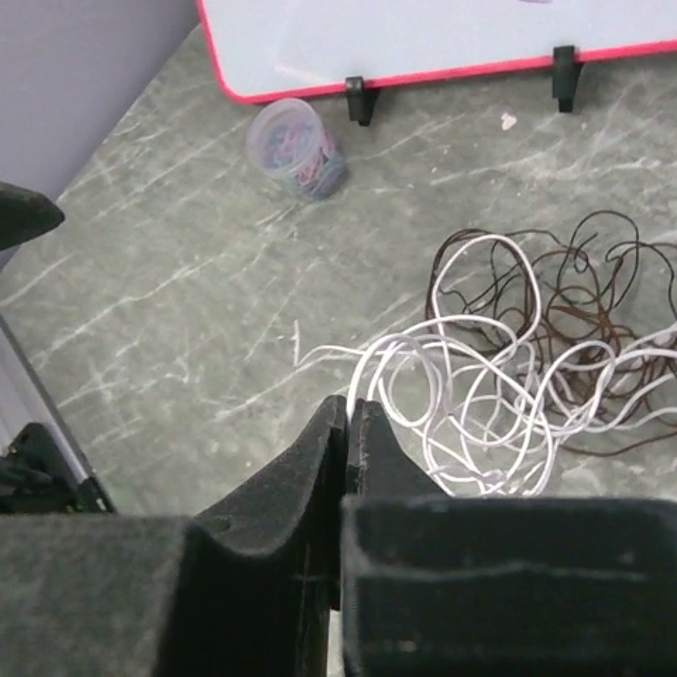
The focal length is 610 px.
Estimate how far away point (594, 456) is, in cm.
37.2
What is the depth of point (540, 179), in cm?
42.0
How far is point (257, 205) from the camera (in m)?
0.509
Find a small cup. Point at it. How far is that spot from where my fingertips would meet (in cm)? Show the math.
Where the fingertips would meet: pixel (355, 412), depth ≈ 14.9 cm
Small cup: pixel (295, 154), depth ≈ 44.6 cm
Ahead = object depth − fingertip depth = 44.6 − 14.9 = 29.7 cm
Right of the fingertips ≈ -5.5 cm
Down from the fingertips ≈ -15.1 cm
Distance = √(ahead² + right² + down²) = √(29.7² + (-5.5)² + (-15.1)²) = 33.8 cm
